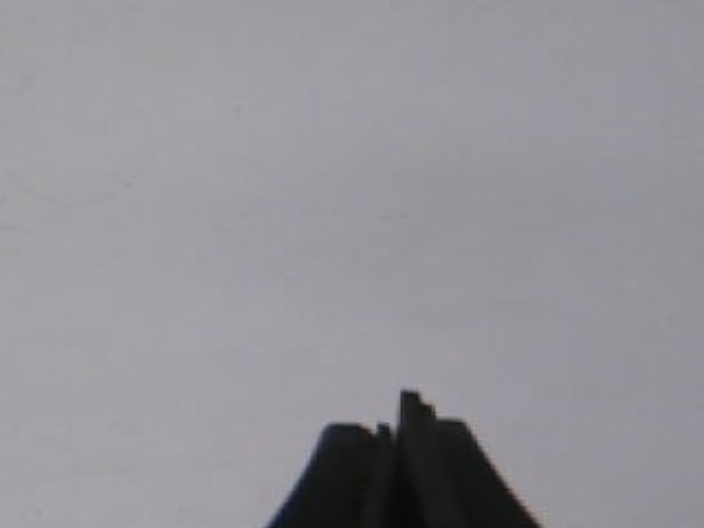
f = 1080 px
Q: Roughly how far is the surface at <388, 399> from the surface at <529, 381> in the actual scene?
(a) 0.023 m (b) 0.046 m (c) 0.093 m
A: b
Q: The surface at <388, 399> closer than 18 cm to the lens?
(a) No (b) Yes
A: a
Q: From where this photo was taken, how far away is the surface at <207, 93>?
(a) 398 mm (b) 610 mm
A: a
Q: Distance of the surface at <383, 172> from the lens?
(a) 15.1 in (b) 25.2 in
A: a
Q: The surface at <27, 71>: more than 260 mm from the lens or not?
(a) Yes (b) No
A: a
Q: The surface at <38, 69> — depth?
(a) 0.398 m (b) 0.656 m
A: a
